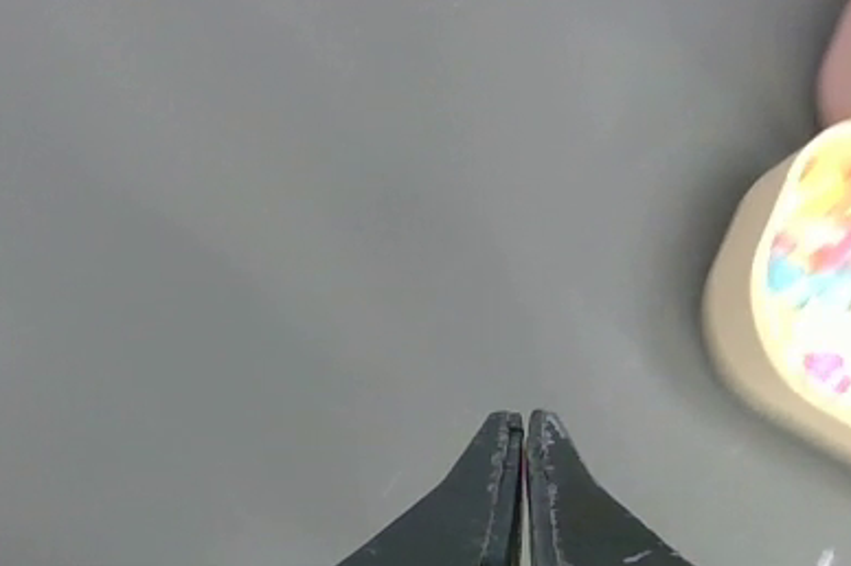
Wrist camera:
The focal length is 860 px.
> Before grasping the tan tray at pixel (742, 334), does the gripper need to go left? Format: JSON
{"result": false}
